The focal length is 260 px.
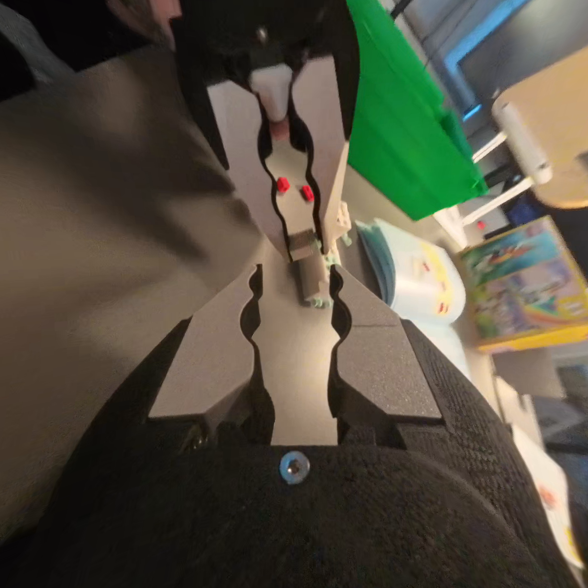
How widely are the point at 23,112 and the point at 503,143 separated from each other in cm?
268.2

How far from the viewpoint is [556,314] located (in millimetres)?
345

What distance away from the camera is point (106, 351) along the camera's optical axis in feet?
0.381

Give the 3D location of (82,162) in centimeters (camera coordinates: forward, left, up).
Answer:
(13.6, 11.3, 7.1)

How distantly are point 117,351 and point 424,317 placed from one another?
0.300 metres

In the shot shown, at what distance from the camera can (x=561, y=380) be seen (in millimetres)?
4081

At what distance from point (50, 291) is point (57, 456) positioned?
2.55 inches

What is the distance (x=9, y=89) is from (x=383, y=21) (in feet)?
1.430

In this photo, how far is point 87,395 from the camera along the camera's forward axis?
0.107 m

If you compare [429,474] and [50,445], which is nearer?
[429,474]

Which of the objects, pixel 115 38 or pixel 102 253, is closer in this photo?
pixel 102 253

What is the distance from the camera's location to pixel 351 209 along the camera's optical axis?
306 millimetres

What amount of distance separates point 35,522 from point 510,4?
323.2cm

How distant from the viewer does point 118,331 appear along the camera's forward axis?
4.78 inches

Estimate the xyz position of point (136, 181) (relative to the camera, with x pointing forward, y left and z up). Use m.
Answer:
(0.151, 0.093, 0.067)

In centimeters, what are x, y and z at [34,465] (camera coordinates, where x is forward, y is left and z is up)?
(9.3, 9.2, -6.0)

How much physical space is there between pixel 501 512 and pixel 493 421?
0.065ft

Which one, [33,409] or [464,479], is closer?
[464,479]

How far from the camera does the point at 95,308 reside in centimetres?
11.9

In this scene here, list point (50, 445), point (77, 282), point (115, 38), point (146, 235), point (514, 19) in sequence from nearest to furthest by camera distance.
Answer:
point (50, 445)
point (77, 282)
point (146, 235)
point (115, 38)
point (514, 19)

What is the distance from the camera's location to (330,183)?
146 mm

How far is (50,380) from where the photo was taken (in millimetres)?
102

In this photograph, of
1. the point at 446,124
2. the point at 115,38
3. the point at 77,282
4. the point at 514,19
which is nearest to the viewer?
the point at 77,282
